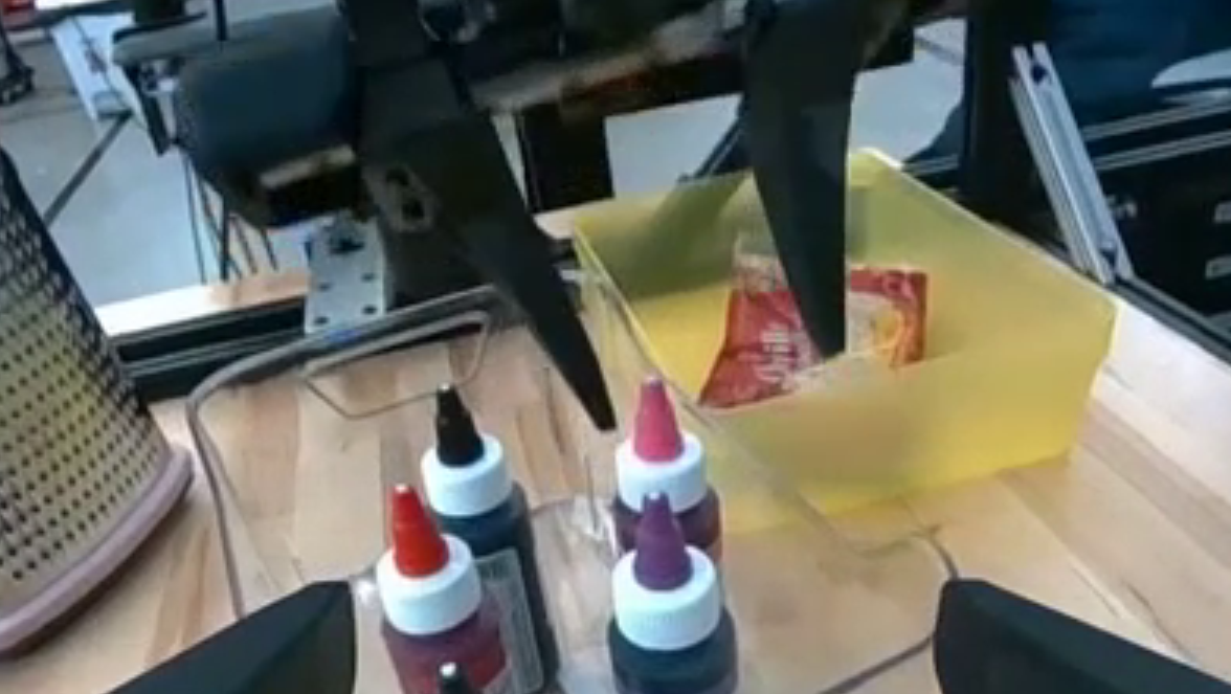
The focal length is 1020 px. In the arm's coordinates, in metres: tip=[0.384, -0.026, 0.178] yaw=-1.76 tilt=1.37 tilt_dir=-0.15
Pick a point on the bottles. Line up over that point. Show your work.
Bottles: at (667, 635)
Where the gripper would land: below the picture
Gap right in the picture ≈ -0.001 m
Gap up in the picture ≈ 0.110 m
Picture right, in the arm's axes = (cos(yaw), sin(yaw)) = (cos(-1.76), sin(-1.76)) = (-0.188, -0.982)
Picture up, in the arm's axes = (-sin(yaw), cos(yaw)) = (0.982, -0.188)
Move = gap right * picture right + gap up * picture up = -0.001 * (-0.188, -0.982) + 0.110 * (0.982, -0.188) = (0.108, -0.020) m
New position = tip + move = (0.384, -0.026) + (0.108, -0.020) = (0.492, -0.046) m
Length of the move = sqrt(0.108^2 + (-0.020)^2) = 0.110 m
Lined up before the move (within 0.02 m)? 0.110 >= 0.02, so no
